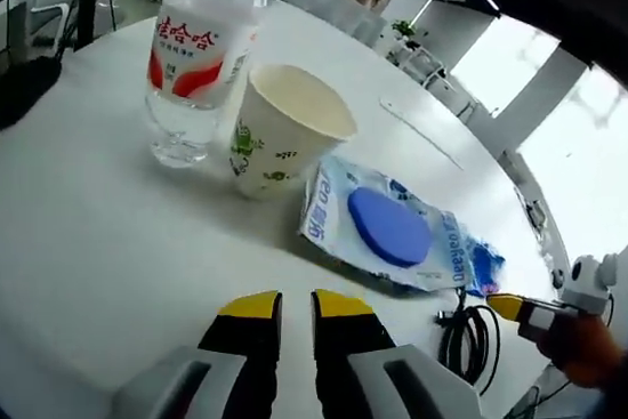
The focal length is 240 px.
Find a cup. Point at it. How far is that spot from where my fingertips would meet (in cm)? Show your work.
Where the fingertips would meet: pixel (292, 279), depth ≈ 12.4 cm
Cup: pixel (294, 119), depth ≈ 11.3 cm
Ahead = object depth - fingertip depth = 11.3 - 12.4 = -1.1 cm
Right of the fingertips ≈ 0.1 cm
Down from the fingertips ≈ -8.3 cm
Straight-line distance = sqrt(ahead^2 + right^2 + down^2) = sqrt((-1.1)^2 + 0.1^2 + (-8.3)^2) = 8.4 cm
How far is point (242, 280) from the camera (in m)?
0.138
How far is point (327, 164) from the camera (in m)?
0.218
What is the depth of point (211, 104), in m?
0.119
